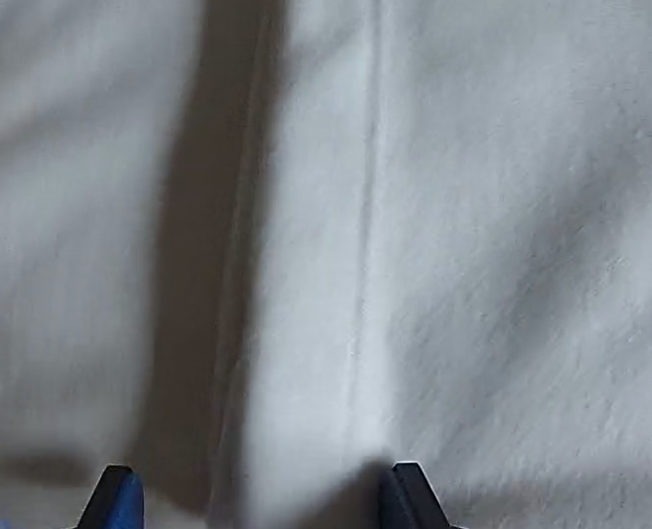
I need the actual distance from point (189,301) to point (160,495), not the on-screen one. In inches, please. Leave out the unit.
1.8

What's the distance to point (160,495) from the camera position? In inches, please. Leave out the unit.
5.0

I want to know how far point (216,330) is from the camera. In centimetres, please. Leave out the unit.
13.1

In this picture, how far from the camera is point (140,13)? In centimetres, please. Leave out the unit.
14.7

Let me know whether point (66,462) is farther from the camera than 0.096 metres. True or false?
true

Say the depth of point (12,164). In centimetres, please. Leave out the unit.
14.2

